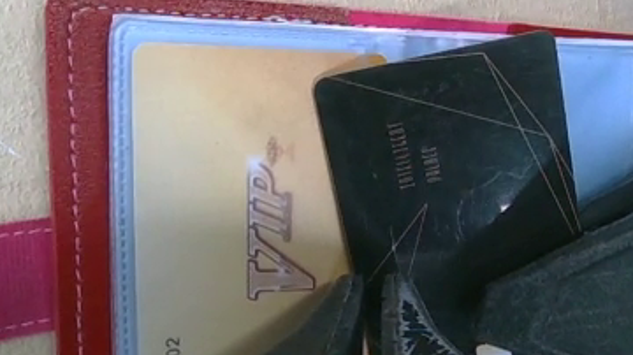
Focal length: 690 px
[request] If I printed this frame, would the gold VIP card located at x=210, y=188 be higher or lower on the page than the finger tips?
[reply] Higher.
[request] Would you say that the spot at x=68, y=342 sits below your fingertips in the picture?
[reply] Yes.
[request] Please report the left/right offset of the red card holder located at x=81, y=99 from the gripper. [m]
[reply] Left: 0.051 m.
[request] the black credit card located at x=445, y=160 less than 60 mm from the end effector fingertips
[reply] Yes.
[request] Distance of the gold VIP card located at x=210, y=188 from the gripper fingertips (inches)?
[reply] 1.6 in.
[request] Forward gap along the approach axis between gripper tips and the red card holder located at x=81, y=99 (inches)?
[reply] 0.4 in.
